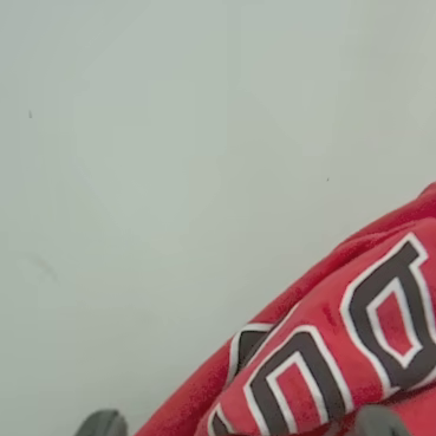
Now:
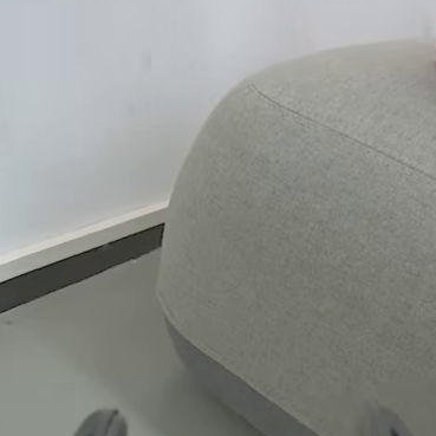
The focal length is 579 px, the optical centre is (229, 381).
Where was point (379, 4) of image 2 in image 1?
hidden
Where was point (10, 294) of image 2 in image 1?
out of view
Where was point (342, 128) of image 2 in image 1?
out of view
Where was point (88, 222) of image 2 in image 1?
out of view
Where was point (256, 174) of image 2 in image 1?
out of view
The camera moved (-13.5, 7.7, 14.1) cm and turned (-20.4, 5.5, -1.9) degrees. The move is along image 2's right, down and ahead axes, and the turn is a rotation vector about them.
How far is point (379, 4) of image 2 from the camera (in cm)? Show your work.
Same point in image 1: hidden, so can't triangulate
Depth by eye ≈ 92.0 cm
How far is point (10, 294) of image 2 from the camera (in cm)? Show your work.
Same point in image 1: out of view, so can't triangulate
Depth by eye ≈ 66.1 cm
